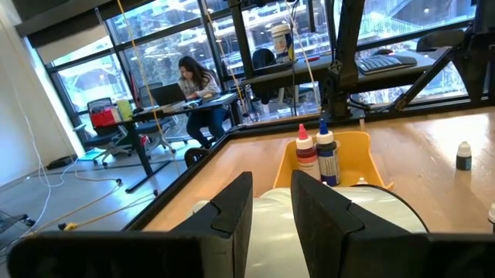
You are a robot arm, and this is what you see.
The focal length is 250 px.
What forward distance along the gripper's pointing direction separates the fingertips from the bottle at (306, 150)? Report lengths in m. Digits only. 0.308
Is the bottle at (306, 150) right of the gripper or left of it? right
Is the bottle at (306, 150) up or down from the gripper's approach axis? down
